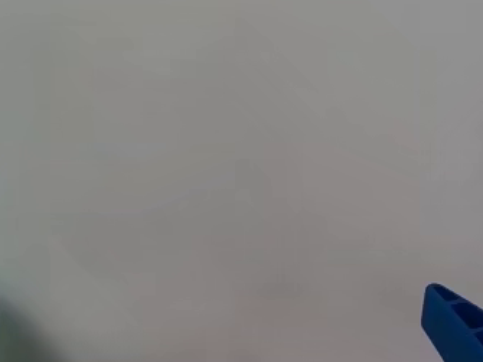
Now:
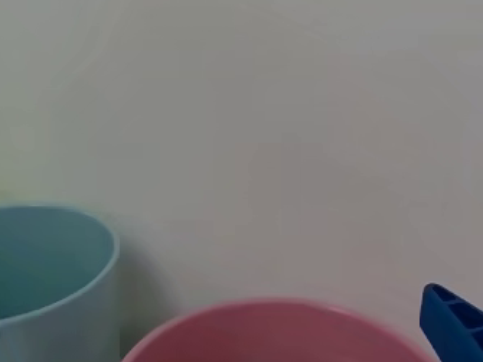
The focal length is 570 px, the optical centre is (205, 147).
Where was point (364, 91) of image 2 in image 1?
[307, 116]
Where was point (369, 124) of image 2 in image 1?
[319, 165]
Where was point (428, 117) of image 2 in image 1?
[410, 155]
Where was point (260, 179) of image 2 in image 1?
[169, 235]
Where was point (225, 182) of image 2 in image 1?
[123, 237]
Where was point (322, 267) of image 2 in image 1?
[266, 349]
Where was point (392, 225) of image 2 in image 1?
[361, 303]
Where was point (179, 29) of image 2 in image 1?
[28, 25]
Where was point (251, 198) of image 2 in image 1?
[161, 259]
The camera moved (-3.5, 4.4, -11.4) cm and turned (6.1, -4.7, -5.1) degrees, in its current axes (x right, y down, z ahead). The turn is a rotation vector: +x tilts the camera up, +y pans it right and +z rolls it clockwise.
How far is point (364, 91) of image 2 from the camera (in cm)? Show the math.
Match in image 1: (307, 116)
Lens distortion: small
Corrected for the turn = (307, 116) rotated by (-6.1, 4.7, 5.1) degrees = (356, 188)
Parallax in y = 188 - 91 = 97 px
Pixels from centre = 188 - 147 = 41 px
Depth = (focal length * move down - pixels from centre * move ahead) / parallax = (570 * 4.4 - 41 * (-11.4)) / 97 = (2508 - (-467.4)) / 97 = 2975.4 / 97 = 30.7 cm
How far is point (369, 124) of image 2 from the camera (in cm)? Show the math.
Match in image 1: (319, 165)
Lens distortion: small
Corrected for the turn = (319, 165) rotated by (-6.1, 4.7, 5.1) degrees = (365, 240)
Parallax in y = 240 - 124 = 116 px
Pixels from centre = 240 - 147 = 93 px
Depth = (focal length * move down - pixels from centre * move ahead) / parallax = (570 * 4.4 - 93 * (-11.4)) / 116 = (2508 - (-1060.2)) / 116 = 3568.2 / 116 = 30.8 cm
